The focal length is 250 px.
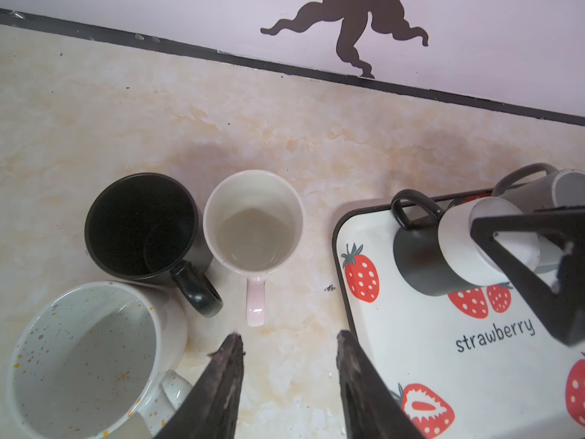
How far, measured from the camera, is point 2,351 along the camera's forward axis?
22.9 centimetres

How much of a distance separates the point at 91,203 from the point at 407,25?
473 mm

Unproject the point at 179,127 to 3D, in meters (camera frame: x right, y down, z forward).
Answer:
(-0.151, -0.115, 0.319)

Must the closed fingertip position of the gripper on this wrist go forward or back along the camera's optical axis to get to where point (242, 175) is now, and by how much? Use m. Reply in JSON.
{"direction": "forward", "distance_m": 0.110}

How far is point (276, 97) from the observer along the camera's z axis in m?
0.354

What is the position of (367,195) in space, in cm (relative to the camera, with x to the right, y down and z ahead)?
(10.0, -3.1, 33.0)

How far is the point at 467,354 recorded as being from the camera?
286 millimetres

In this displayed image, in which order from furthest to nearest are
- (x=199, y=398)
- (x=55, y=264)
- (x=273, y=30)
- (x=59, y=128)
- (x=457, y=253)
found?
1. (x=273, y=30)
2. (x=59, y=128)
3. (x=55, y=264)
4. (x=457, y=253)
5. (x=199, y=398)

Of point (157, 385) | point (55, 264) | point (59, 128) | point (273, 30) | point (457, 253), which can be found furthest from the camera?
point (273, 30)

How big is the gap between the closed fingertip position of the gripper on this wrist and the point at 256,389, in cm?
19.2

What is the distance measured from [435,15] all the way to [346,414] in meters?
0.451

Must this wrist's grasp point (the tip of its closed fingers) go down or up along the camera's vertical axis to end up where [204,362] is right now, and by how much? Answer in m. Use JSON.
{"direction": "down", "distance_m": 0.086}

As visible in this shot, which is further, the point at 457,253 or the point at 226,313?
the point at 226,313

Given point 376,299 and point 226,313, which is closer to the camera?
point 226,313

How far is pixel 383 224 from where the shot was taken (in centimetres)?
31.6

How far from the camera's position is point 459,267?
0.750 ft

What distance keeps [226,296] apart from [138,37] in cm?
39.3

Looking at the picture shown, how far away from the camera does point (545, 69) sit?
15.51 inches

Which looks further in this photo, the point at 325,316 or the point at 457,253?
the point at 325,316

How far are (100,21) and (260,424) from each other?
545mm

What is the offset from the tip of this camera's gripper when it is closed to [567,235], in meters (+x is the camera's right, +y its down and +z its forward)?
(0.143, -0.040, 0.032)

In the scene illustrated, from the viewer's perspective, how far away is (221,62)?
14.11 inches

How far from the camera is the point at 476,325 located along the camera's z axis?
0.298 meters

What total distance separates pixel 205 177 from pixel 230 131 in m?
0.071

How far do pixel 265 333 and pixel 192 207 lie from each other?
0.149 m

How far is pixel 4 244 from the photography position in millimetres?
252

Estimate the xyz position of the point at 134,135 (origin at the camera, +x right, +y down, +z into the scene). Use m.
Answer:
(-0.203, -0.102, 0.307)
